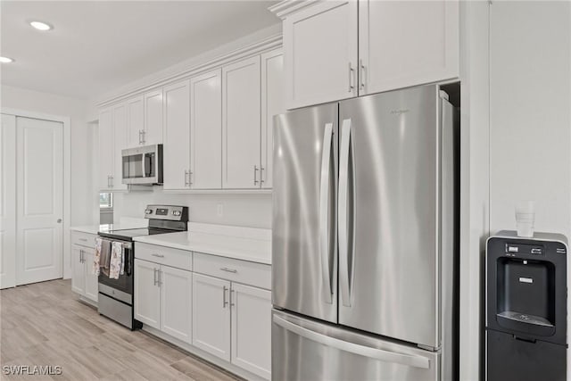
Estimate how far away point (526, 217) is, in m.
1.71
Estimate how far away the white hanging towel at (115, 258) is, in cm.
342.0
